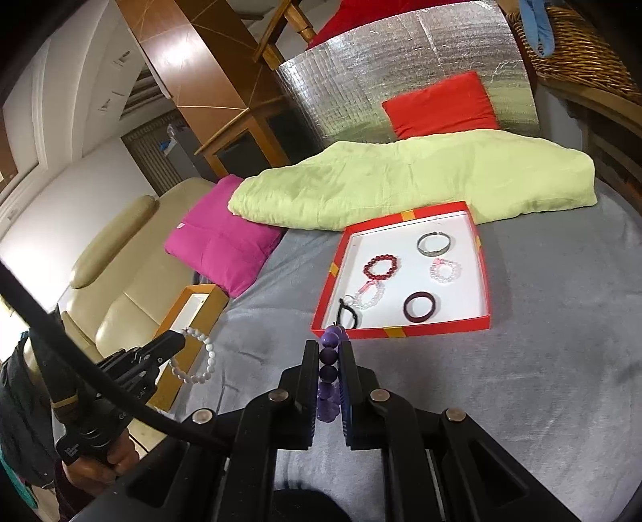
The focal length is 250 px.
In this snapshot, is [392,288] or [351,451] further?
[392,288]

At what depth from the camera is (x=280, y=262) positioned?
0.63 meters

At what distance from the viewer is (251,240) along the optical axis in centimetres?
65.1

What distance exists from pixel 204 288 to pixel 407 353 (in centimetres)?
57.8

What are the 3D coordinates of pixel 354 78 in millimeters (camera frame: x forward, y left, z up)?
(727, -118, 814)

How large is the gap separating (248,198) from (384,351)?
0.51m

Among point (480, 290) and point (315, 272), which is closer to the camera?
point (480, 290)

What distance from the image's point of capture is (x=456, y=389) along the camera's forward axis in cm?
23.2

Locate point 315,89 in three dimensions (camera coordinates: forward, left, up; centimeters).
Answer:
(81.2, 3.9, 82.3)

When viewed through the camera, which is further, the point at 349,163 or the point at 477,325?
the point at 349,163

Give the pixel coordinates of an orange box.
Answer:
[209, 314]

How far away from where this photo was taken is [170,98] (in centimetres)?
80.4

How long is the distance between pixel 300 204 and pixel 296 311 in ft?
0.81

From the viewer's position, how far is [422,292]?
0.34 meters

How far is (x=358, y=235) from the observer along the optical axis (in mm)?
537

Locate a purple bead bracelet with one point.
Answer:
(328, 373)

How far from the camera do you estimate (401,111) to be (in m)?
0.73

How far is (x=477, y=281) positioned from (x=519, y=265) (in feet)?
0.27

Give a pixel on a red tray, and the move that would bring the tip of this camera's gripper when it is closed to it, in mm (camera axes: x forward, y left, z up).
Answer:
[402, 331], offset (181, -101, -28)

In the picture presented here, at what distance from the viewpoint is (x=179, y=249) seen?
26.75 inches
